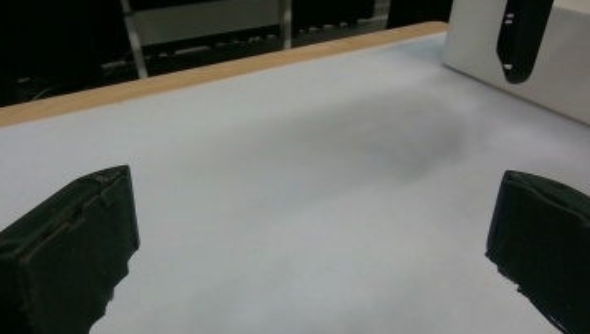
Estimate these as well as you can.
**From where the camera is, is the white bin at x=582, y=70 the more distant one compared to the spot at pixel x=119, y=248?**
yes

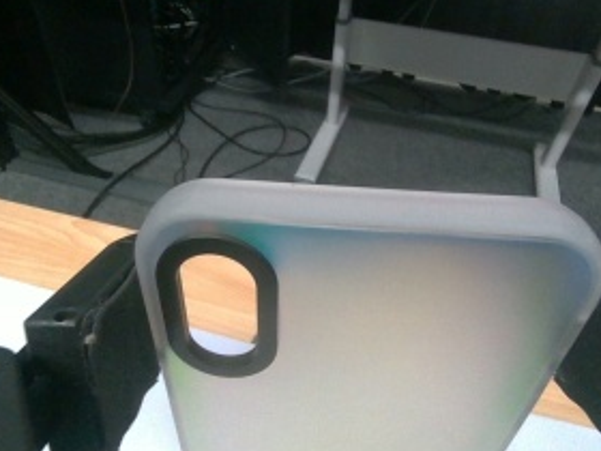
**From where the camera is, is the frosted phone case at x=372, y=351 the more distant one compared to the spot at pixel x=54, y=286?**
no

